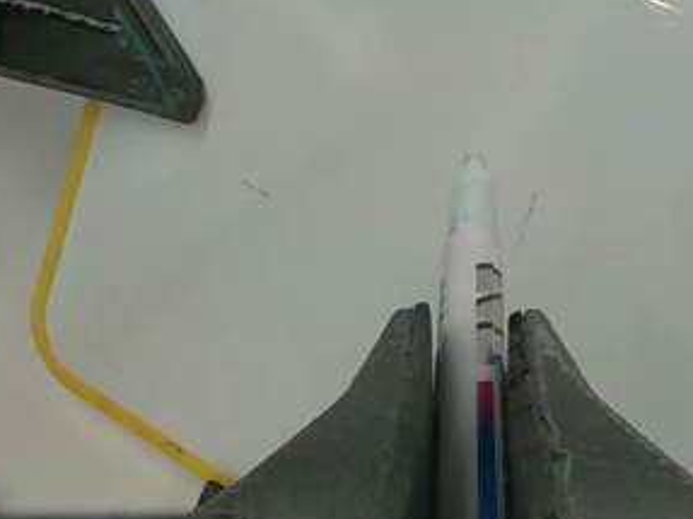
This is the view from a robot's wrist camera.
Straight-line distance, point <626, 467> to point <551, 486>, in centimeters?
About 0.8 centimeters, straight-line.
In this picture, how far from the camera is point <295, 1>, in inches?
Its depth is about 12.8 inches.
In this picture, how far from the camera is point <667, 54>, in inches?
Its depth is about 10.9 inches.
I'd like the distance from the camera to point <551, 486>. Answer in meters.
Roughly 0.083 meters.
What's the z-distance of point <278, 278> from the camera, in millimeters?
Roughly 345 millimeters.
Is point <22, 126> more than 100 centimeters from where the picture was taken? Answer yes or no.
no
